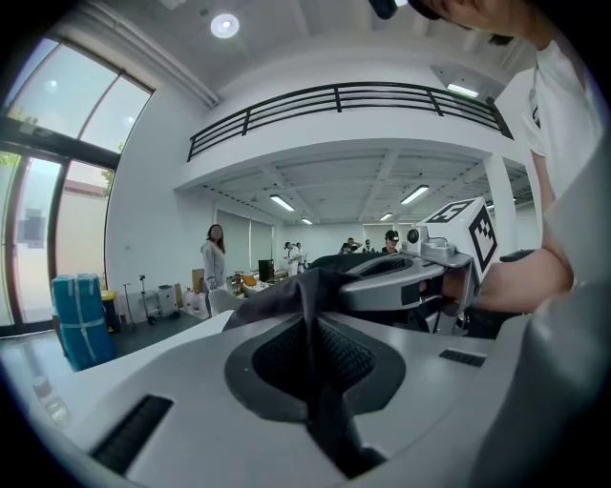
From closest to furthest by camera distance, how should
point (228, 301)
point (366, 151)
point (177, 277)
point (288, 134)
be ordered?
point (228, 301) → point (288, 134) → point (366, 151) → point (177, 277)

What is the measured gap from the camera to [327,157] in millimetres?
2026

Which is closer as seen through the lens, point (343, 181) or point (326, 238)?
point (343, 181)

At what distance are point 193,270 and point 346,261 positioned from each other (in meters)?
3.294

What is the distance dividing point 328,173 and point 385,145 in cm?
130.1

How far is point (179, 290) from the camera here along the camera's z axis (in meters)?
2.109

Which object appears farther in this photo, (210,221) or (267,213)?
(267,213)

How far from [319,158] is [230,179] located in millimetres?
1775

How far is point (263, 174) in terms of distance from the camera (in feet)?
8.141

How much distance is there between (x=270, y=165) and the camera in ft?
6.791

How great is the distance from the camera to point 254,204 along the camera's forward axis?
4.292 metres

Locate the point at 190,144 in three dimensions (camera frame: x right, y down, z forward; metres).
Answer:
(-2.454, -2.112, 2.216)

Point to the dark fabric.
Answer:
(308, 285)

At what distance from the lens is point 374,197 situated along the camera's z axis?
333.1cm

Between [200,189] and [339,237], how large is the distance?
420.6 cm

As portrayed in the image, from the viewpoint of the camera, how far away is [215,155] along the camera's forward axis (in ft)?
5.836

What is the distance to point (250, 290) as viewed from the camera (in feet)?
11.817

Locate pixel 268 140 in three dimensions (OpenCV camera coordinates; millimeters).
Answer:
(-460, -1282, 1545)
